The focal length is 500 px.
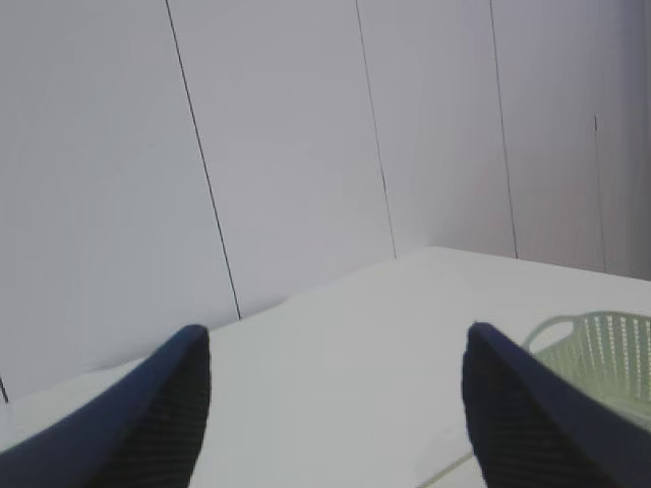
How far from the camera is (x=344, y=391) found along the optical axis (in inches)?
25.41

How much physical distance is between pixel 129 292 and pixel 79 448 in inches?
34.93

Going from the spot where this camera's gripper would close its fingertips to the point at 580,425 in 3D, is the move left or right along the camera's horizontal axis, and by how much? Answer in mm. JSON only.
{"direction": "right", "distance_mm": 36}

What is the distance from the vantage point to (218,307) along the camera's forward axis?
3.207 ft

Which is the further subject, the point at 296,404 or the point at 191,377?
the point at 296,404

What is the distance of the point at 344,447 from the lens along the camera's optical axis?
21.12 inches

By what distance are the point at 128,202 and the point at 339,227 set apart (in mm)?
431

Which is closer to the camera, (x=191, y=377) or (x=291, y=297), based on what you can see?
(x=191, y=377)

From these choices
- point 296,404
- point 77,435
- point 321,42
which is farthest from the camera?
point 321,42

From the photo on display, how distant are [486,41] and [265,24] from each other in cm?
57.9

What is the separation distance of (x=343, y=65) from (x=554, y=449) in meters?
1.04

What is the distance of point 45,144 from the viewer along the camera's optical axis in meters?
0.81

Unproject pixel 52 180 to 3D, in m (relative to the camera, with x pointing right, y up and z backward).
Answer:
(-0.443, 0.077, -0.818)

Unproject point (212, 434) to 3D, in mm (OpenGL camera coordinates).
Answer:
(-138, -251, -611)

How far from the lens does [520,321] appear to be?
74.1cm

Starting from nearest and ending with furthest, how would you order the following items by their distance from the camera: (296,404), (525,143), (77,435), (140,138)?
(77,435) < (296,404) < (140,138) < (525,143)

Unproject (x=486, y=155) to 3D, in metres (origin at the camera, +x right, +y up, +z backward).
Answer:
(0.409, 0.185, -1.276)

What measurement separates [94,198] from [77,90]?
176 millimetres

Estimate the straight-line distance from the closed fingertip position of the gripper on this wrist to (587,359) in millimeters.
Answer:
498

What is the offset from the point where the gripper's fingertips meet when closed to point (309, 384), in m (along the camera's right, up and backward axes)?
(-0.024, -0.181, -0.560)

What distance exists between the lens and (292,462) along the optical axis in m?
0.53

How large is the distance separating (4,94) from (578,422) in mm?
907

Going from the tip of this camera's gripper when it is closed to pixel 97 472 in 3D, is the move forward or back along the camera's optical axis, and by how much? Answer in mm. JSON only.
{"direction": "back", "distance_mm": 55}

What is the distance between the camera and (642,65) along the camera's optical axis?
5.041 feet

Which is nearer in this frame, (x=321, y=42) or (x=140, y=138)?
(x=140, y=138)

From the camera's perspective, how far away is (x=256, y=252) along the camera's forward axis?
1003mm

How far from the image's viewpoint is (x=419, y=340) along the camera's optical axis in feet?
2.45
